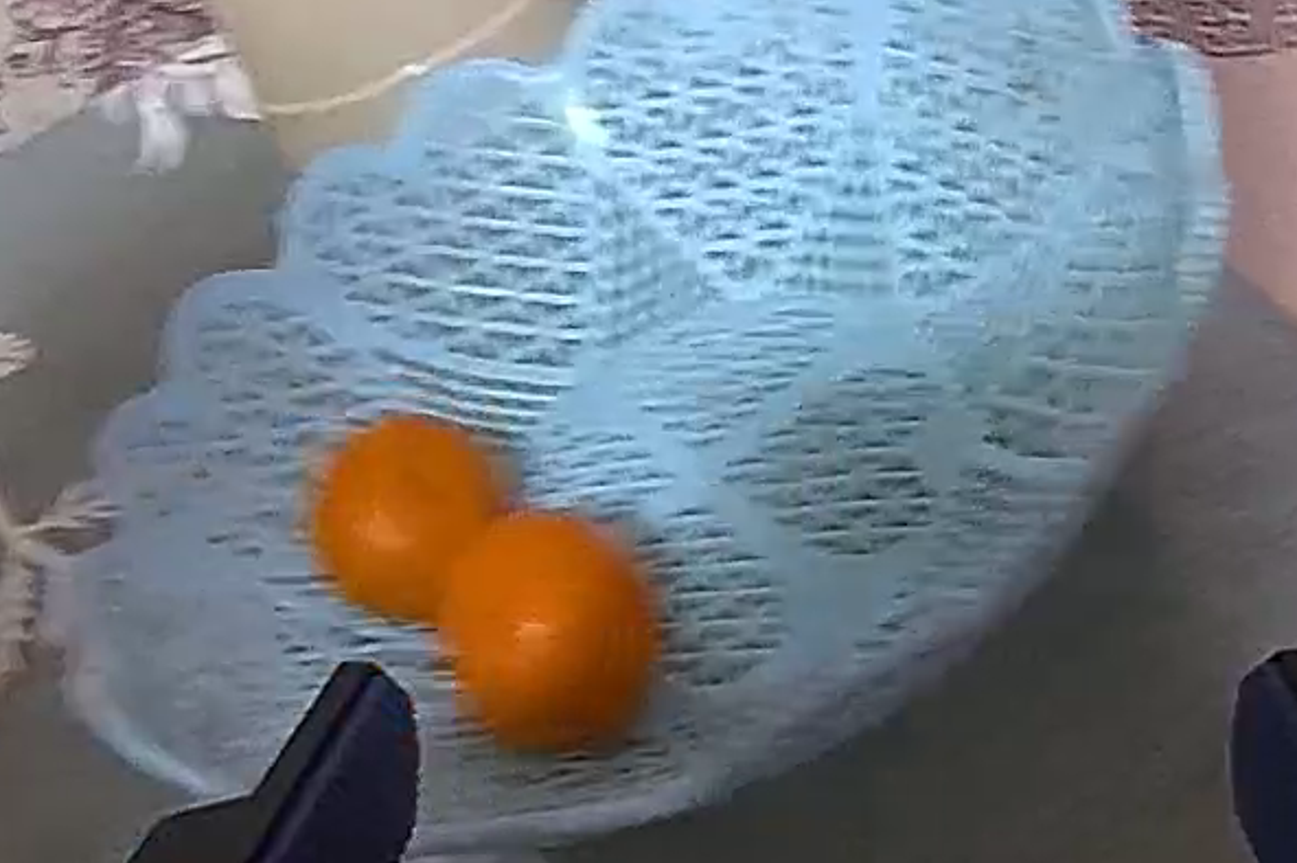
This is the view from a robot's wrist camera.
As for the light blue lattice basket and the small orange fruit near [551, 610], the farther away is the light blue lattice basket.
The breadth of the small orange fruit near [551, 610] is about 3.4 cm.
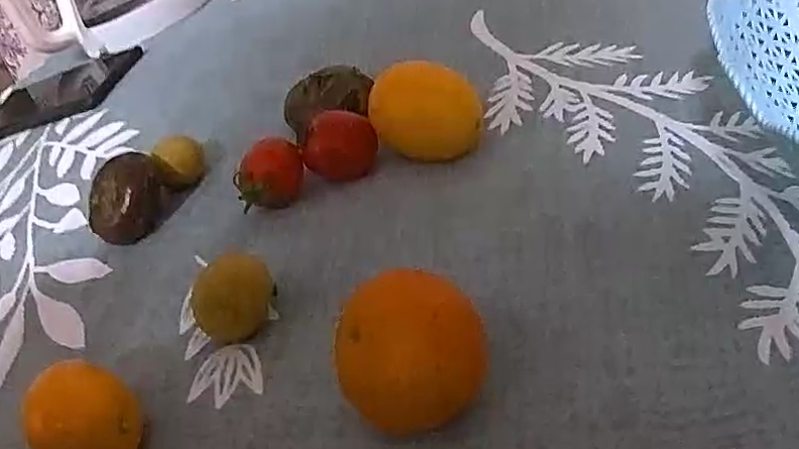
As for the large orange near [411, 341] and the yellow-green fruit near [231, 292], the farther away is the yellow-green fruit.
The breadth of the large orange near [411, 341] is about 3.7 cm.
